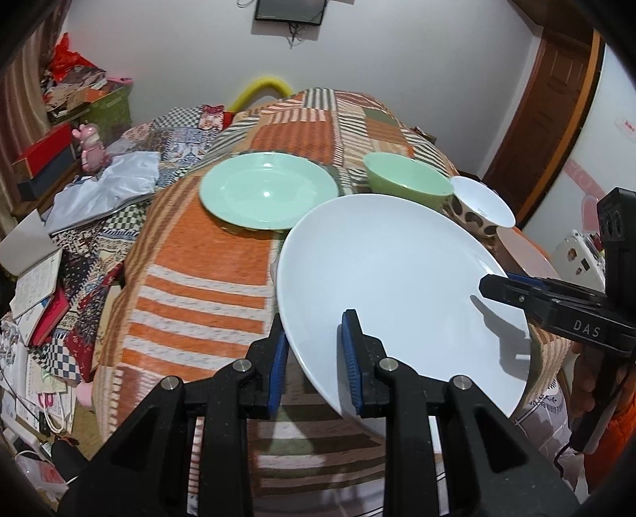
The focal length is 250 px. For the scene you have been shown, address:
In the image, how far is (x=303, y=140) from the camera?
45.0 centimetres

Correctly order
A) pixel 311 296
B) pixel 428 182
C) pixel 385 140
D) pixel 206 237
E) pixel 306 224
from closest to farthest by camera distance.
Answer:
pixel 311 296 < pixel 306 224 < pixel 206 237 < pixel 428 182 < pixel 385 140

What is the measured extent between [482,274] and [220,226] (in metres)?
0.268

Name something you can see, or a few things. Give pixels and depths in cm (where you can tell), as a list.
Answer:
- orange patchwork cloth [207, 255]: 22.4 cm
- white bowl [482, 201]: 38.9 cm
- green plate [268, 191]: 31.6 cm
- wooden door [552, 119]
- red box [44, 155]
- large white plate [389, 278]: 16.2 cm

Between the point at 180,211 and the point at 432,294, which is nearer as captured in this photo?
the point at 432,294

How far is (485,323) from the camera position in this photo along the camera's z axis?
152mm

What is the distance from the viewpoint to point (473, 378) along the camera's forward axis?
11.9cm

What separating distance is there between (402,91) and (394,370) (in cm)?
190.3

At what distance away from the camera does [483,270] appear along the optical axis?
182 millimetres

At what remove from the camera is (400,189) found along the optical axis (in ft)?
0.939

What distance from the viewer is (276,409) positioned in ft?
0.226

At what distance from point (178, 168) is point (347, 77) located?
1.298 m

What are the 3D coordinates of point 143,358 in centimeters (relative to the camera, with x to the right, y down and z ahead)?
(-13.0, 7.6, 13.5)

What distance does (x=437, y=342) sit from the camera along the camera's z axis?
138 millimetres

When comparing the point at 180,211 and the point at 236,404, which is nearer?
the point at 236,404

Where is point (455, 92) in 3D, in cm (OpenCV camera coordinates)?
(108.7, -131.1, 138.4)

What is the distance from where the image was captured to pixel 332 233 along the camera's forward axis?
161 millimetres

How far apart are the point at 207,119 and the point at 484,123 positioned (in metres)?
2.240
